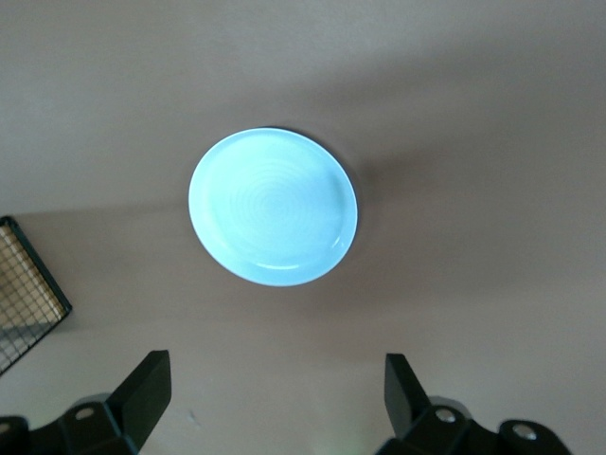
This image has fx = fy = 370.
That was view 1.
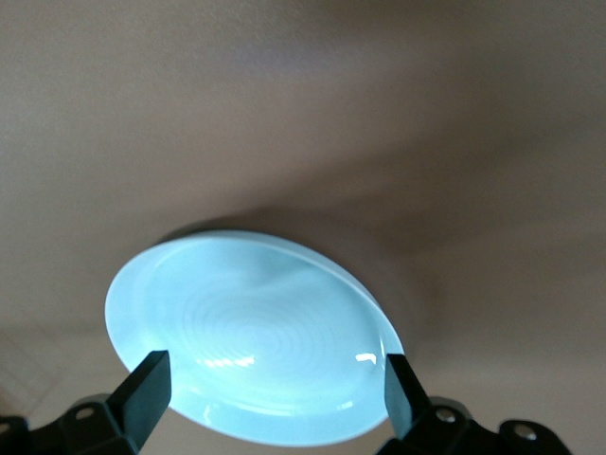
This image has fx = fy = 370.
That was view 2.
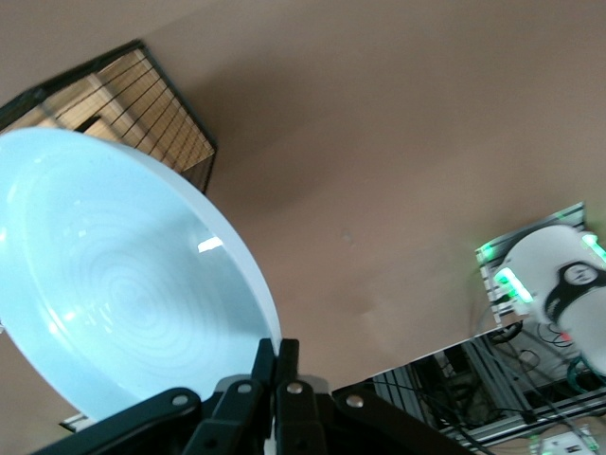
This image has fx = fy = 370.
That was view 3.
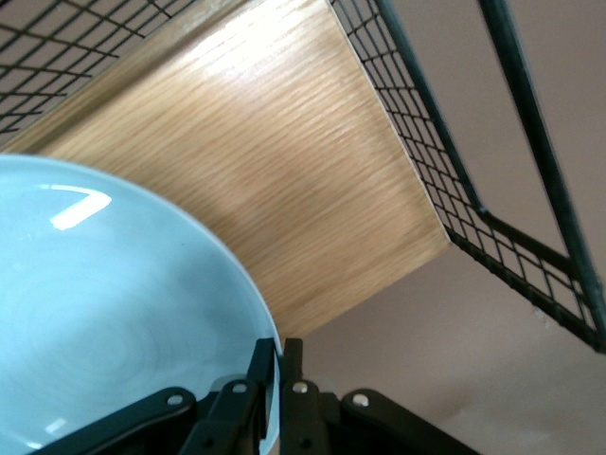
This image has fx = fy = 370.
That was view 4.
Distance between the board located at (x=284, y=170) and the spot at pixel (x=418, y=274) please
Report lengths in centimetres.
25.7
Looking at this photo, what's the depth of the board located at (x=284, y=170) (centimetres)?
16.6
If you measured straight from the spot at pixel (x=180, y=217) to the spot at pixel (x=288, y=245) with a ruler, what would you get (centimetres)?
5.5
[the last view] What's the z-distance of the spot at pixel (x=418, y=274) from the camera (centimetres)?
37.8
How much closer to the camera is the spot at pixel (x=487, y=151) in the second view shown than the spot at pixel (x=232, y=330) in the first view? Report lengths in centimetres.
36.2
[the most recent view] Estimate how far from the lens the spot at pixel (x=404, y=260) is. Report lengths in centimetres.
18.8
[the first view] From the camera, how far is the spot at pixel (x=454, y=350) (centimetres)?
47.5
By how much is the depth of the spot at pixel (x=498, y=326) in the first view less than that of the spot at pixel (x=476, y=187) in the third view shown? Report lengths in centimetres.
15.1
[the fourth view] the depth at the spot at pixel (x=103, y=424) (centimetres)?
10.0
